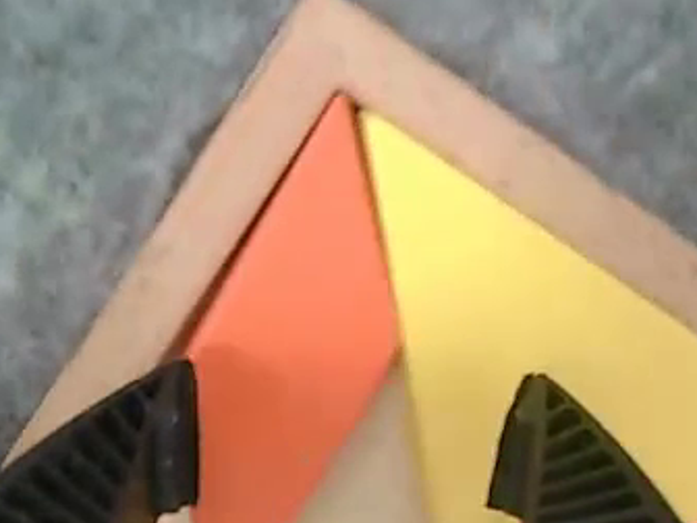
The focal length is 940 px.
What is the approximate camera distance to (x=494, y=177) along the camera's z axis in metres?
0.134

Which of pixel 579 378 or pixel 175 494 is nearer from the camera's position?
pixel 175 494

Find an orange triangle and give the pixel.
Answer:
(287, 351)

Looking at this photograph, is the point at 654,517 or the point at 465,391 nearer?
the point at 654,517

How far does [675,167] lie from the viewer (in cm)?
14.8

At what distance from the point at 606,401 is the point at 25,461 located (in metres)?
0.083

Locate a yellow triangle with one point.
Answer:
[546, 310]

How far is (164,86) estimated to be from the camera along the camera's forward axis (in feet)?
0.431

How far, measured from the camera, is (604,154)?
145 mm

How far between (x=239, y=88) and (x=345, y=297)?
33 mm

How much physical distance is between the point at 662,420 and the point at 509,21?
0.062m

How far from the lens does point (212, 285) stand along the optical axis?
131mm

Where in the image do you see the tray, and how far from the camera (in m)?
(210, 216), 0.128 m

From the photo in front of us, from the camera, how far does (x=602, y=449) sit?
0.113 meters

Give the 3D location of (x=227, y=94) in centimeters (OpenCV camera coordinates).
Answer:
(-1.7, -2.4, 13.3)

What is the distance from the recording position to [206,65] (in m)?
0.132

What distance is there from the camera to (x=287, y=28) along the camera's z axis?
0.127 meters

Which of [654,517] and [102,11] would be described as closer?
[654,517]

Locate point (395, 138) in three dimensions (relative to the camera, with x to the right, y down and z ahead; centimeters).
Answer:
(0.6, -1.7, 13.1)

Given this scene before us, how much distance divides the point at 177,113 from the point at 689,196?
78 millimetres
